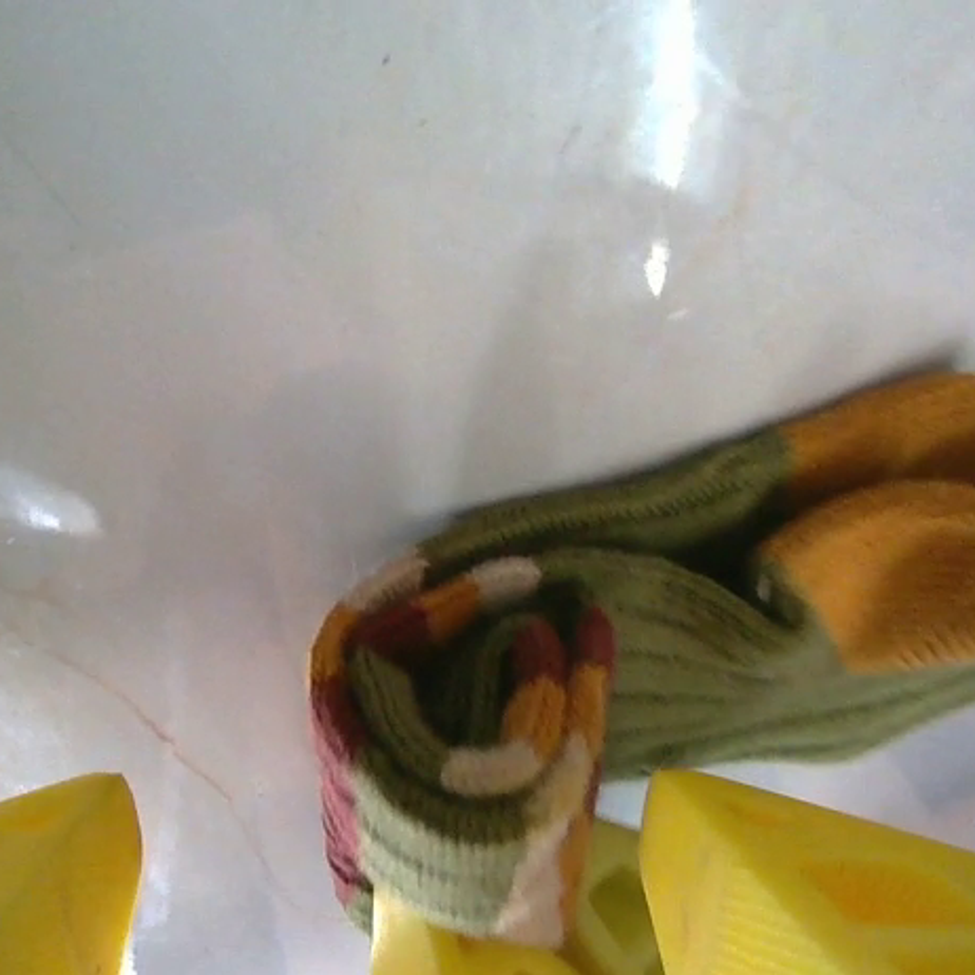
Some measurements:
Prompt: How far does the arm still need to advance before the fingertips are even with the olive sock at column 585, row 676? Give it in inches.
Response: Approx. 0.4 in.

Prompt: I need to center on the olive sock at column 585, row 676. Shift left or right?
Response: My answer: right.

